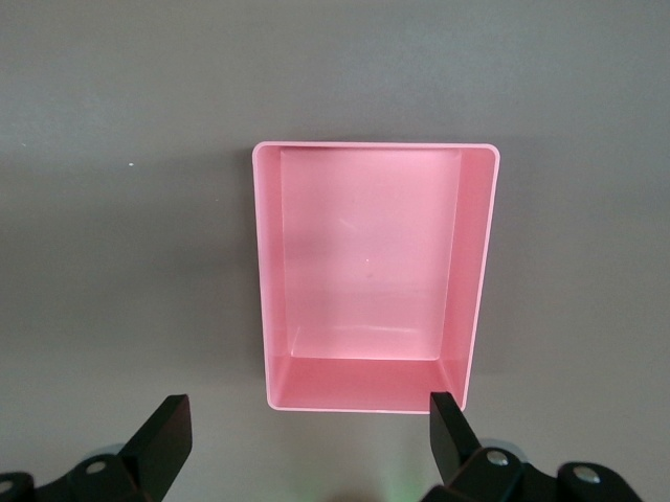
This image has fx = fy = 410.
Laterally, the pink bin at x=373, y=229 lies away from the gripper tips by 60 millimeters right.
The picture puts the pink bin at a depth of 520 millimeters.
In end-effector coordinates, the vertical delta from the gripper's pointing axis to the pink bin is 48 millimeters up.
